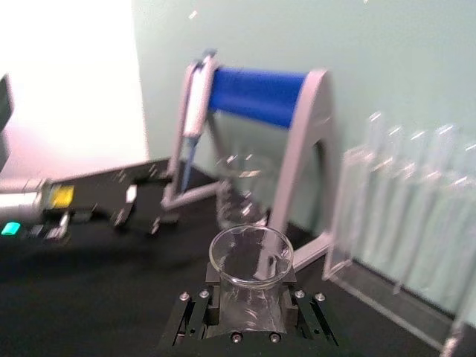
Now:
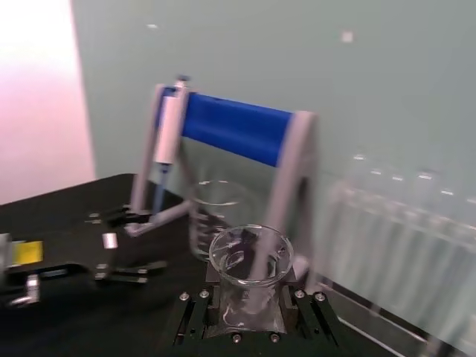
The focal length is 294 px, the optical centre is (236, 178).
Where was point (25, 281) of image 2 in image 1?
[59, 220]
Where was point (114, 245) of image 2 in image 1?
[133, 198]
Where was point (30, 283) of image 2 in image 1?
[62, 221]
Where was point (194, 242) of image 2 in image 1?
[219, 215]
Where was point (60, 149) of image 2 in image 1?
[117, 134]
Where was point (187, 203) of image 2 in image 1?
[220, 180]
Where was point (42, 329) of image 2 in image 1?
[78, 269]
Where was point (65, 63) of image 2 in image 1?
[123, 56]
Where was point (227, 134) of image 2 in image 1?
[248, 103]
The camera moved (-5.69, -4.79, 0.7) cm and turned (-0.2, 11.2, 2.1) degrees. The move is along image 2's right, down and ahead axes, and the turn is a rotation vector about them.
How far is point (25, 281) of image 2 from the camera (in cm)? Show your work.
In image 1: (59, 220)
Lens distortion: small
With the camera's turn undone = (59, 220) rotated by (0.2, -11.2, -2.1) degrees = (-29, 234)
Shift in x = -29 - 25 = -54 px
Pixels from centre = -29 - 236 = -265 px
Depth = (focal length * move right - pixels from centre * move ahead) / shift = (294 * (-5.69) - (-265) * 0.7) / (-54) = (-1672.86 - (-185.5)) / (-54) = -1487.36 / (-54) = 27.5 cm
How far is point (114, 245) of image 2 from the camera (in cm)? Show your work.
In image 1: (133, 198)
Lens distortion: small
With the camera's turn undone = (133, 198) rotated by (0.2, -11.2, -2.1) degrees = (64, 204)
Shift in x = 64 - 114 = -50 px
Pixels from centre = 64 - 236 = -172 px
Depth = (focal length * move right - pixels from centre * move ahead) / shift = (294 * (-5.69) - (-172) * 0.7) / (-50) = (-1672.86 - (-120.4)) / (-50) = -1552.46 / (-50) = 31.0 cm
